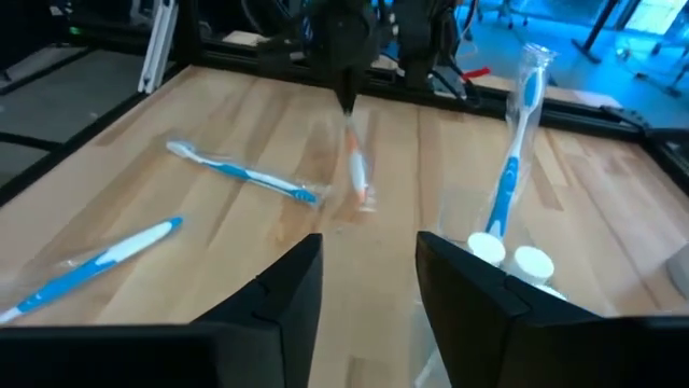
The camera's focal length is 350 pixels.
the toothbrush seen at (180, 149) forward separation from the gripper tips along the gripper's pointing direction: 27.9 cm.
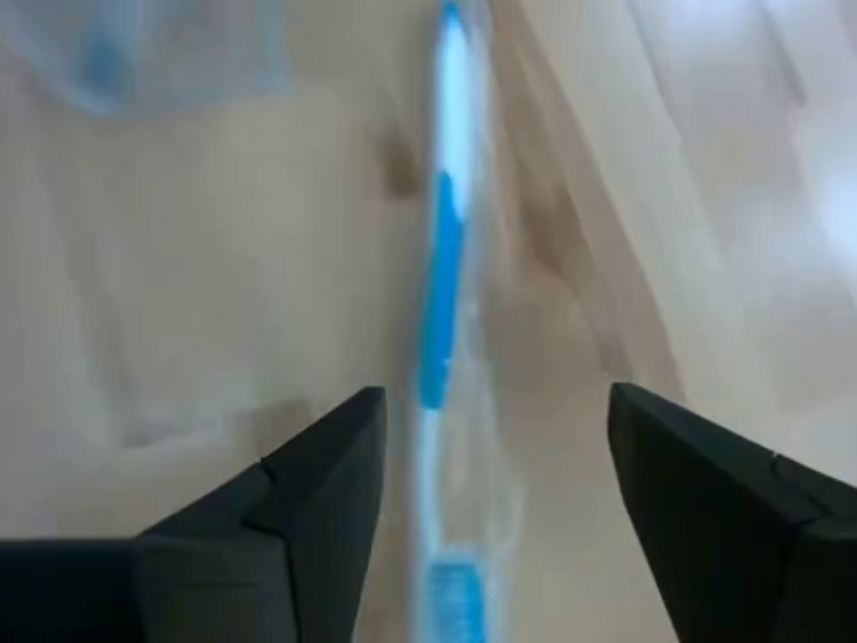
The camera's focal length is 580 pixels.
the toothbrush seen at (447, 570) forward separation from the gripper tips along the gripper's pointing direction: 1.9 cm.
